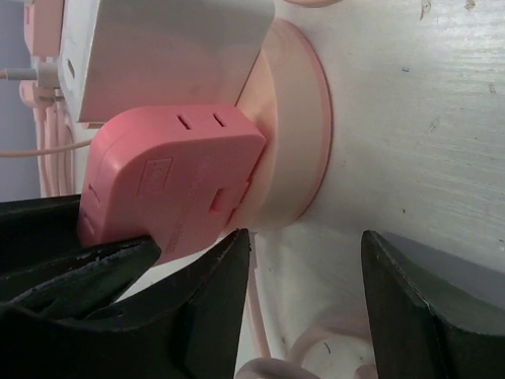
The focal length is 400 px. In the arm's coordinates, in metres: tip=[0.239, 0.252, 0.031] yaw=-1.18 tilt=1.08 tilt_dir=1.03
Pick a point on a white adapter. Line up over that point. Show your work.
White adapter: at (165, 26)
Spot straight below the gripper: (341, 233)
Offset right in the image ~ -0.005 m
Offset up in the image ~ 0.068 m
Image right, in the arm's axes = (cos(yaw), sin(yaw)) = (cos(-1.18), sin(-1.18)) = (0.381, -0.925)
Image up, in the arm's axes = (-sin(yaw), cos(yaw)) = (0.925, 0.381)
Move = offset right * image right + offset up * image up = -0.005 * (0.381, -0.925) + 0.068 * (0.925, 0.381) = (0.061, 0.031) m
Goal = tip + move = (0.239, 0.252) + (0.061, 0.031) = (0.300, 0.283) m
Length of the move = sqrt(0.061**2 + 0.031**2) = 0.068 m
Already lined up (within 0.02 m)? 0.068 >= 0.02, so no
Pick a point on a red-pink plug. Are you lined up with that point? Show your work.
Red-pink plug: at (170, 168)
Spot straight below the gripper: (341, 233)
Offset right in the image ~ -0.005 m
Offset up in the image ~ 0.027 m
Image right, in the arm's axes = (cos(yaw), sin(yaw)) = (cos(-1.18), sin(-1.18)) = (0.381, -0.925)
Image up, in the arm's axes = (-sin(yaw), cos(yaw)) = (0.925, 0.381)
Move = offset right * image right + offset up * image up = -0.005 * (0.381, -0.925) + 0.027 * (0.925, 0.381) = (0.023, 0.015) m
Goal = tip + move = (0.239, 0.252) + (0.023, 0.015) = (0.262, 0.267) m
Length of the move = sqrt(0.023**2 + 0.015**2) = 0.027 m
Lined up (within 0.02 m)? 0.027 >= 0.02, so no
